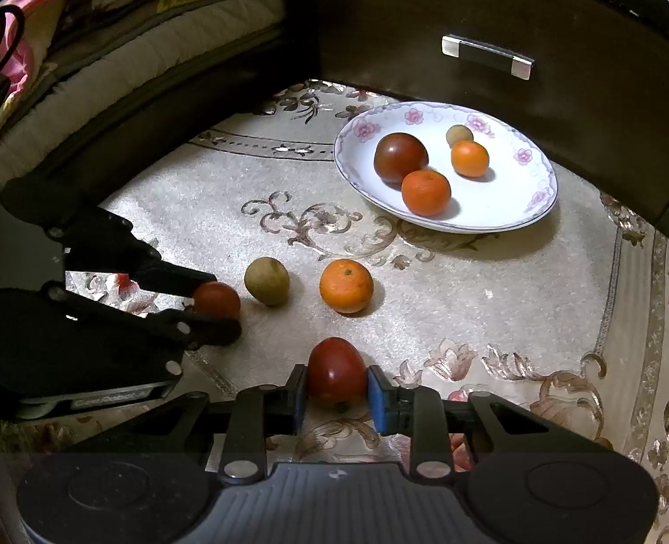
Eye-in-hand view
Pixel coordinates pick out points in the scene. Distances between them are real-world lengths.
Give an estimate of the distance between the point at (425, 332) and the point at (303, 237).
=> 10.7 cm
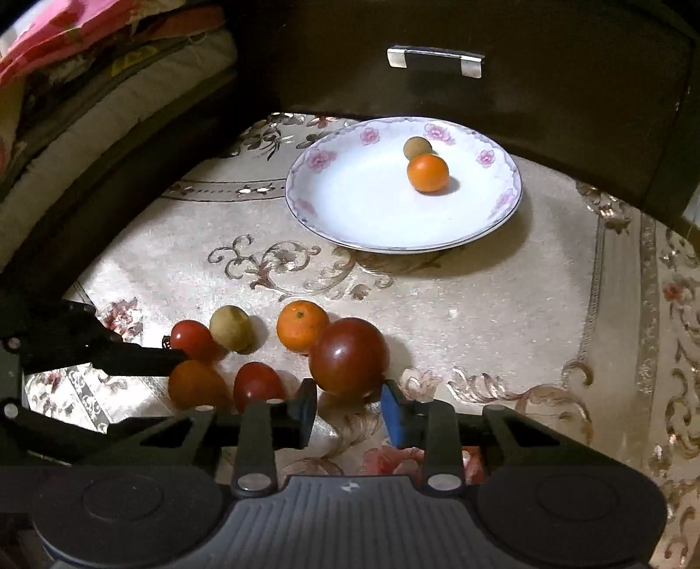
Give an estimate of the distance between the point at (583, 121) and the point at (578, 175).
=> 5.6 cm
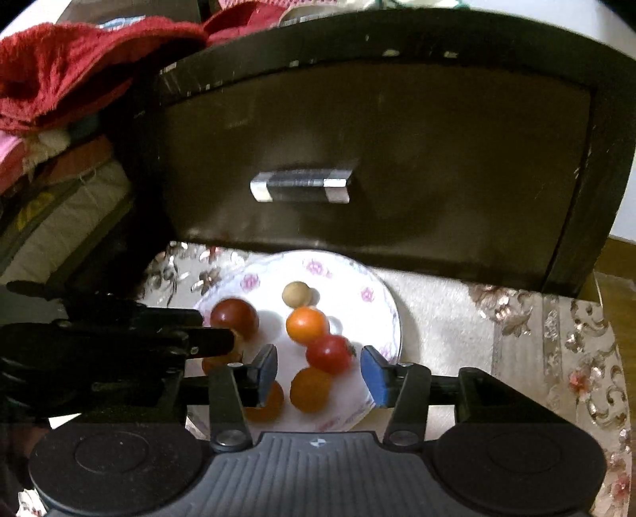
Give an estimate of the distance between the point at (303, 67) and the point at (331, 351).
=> 20.0 cm
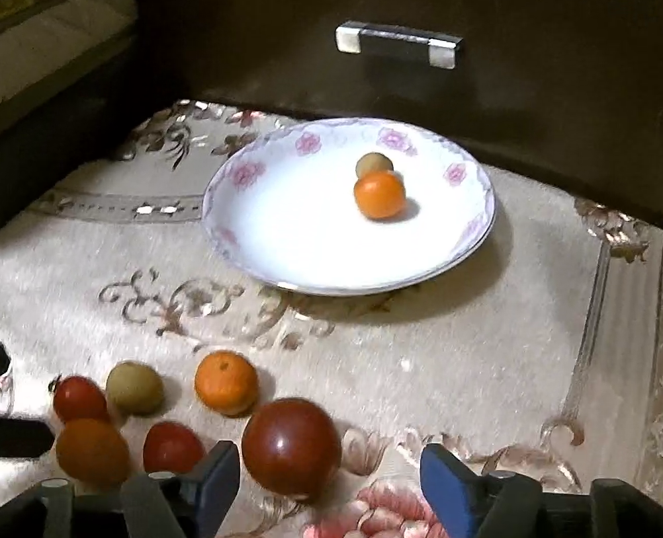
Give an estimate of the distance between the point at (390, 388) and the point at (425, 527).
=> 7.2 cm
